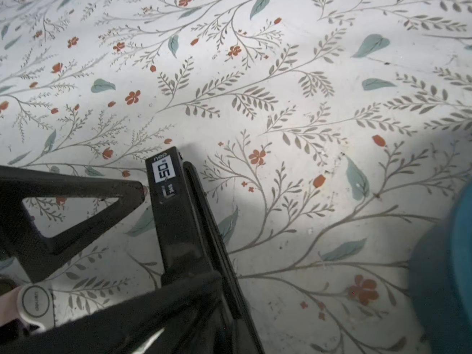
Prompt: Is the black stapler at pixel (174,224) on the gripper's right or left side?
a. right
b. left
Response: b.

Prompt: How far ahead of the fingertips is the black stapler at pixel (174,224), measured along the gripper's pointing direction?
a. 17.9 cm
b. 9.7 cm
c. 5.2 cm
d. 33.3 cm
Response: c.

